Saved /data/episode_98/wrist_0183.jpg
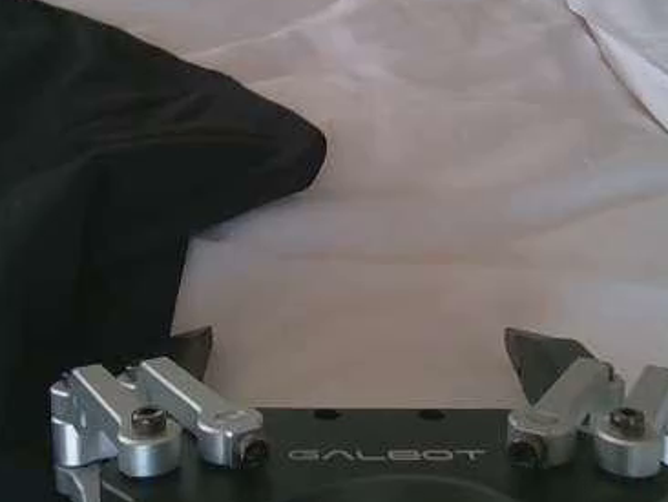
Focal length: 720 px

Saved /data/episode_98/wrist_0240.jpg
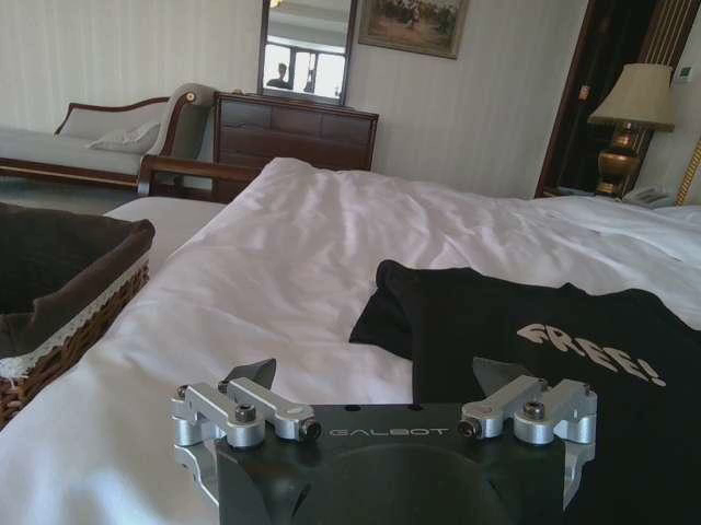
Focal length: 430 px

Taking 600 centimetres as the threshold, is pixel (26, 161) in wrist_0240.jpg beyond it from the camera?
No.
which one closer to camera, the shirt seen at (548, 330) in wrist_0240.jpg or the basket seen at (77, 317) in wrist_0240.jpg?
basket
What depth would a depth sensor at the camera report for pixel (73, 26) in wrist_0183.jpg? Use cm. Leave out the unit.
36.8
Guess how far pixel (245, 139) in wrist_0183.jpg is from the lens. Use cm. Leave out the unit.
25.9
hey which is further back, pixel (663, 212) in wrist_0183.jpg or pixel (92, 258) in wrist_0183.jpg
pixel (663, 212) in wrist_0183.jpg
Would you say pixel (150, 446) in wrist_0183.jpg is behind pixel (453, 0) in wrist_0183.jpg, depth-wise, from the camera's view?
No.
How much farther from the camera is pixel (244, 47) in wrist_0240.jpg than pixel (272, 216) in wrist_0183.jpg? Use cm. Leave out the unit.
292.7
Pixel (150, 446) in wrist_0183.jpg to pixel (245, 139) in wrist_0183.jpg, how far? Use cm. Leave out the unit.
15.7
